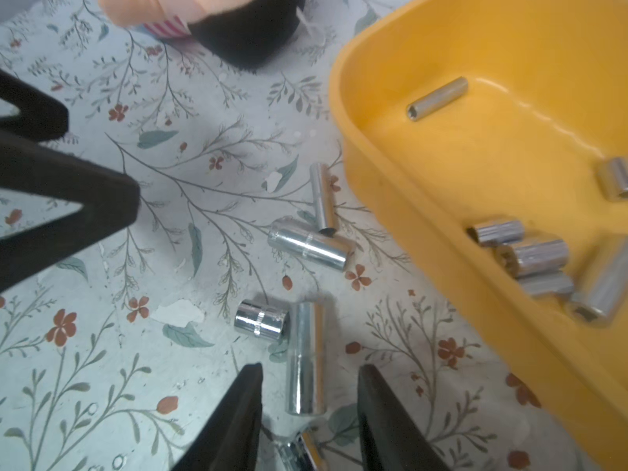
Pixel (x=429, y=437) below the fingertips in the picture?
yes
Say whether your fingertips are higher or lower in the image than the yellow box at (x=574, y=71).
lower
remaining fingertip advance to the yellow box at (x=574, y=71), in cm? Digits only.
12.5
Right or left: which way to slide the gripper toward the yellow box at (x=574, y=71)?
right
